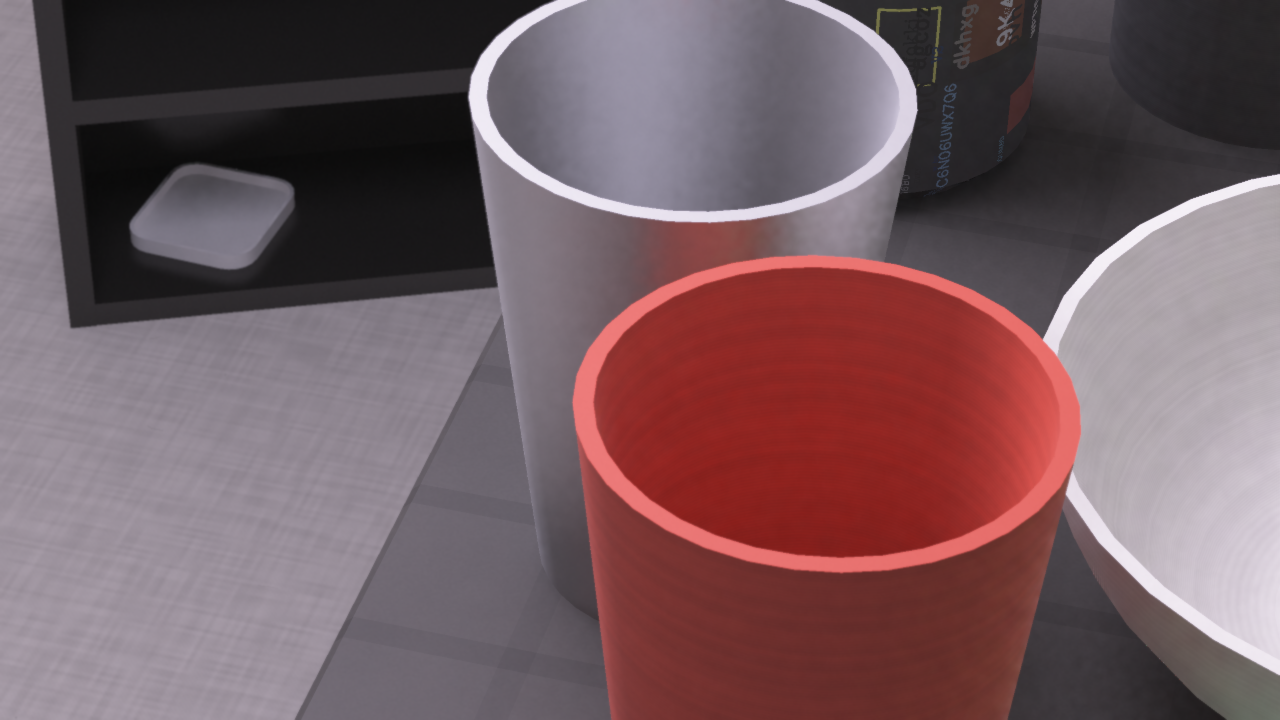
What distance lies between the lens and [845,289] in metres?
0.499

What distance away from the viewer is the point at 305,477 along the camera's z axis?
1.988m

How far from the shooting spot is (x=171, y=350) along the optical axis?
6.853 feet

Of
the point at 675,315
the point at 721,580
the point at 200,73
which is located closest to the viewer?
the point at 721,580

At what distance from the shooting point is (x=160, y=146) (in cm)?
221.7

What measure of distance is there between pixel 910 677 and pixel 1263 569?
0.555 ft

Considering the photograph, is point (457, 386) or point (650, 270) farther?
point (457, 386)

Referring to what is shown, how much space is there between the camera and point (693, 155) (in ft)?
1.971

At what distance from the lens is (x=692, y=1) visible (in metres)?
0.584

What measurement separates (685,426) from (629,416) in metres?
0.016

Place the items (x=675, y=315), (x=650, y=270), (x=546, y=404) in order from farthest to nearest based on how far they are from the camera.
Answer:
(x=546, y=404) → (x=650, y=270) → (x=675, y=315)

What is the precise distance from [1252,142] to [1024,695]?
0.638ft

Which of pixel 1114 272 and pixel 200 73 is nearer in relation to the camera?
pixel 1114 272

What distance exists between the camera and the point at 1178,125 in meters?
0.736

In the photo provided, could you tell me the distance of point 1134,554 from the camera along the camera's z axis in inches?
23.14

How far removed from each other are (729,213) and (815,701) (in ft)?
0.327

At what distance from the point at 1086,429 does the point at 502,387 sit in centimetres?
12.8

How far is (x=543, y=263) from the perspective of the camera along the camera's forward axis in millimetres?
544

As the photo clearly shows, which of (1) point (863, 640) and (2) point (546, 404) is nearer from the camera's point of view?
(1) point (863, 640)

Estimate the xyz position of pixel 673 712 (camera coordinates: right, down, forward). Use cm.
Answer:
(0.5, 5.2, 47.3)

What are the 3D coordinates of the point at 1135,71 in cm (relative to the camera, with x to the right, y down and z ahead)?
(11.5, -6.7, 74.1)

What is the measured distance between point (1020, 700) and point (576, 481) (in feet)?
0.299

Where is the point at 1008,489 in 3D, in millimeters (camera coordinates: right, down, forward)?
(57, 20, 494)
